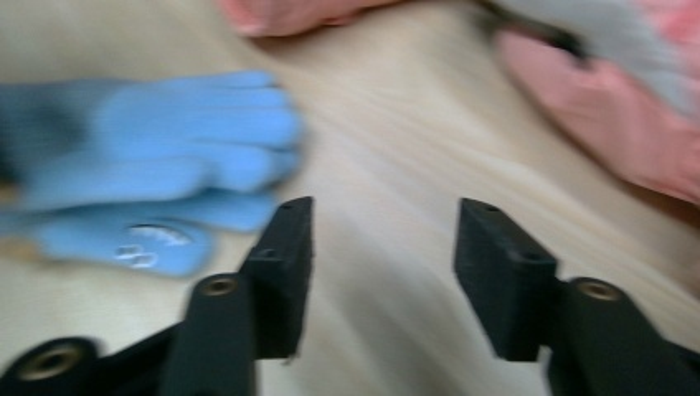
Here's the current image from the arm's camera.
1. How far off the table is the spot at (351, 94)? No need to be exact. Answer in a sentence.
Measured up from the table, the spot at (351, 94) is at 0 centimetres.
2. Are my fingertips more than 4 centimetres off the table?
nope
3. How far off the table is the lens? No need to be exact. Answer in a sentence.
The lens's height over the table is 12 centimetres.
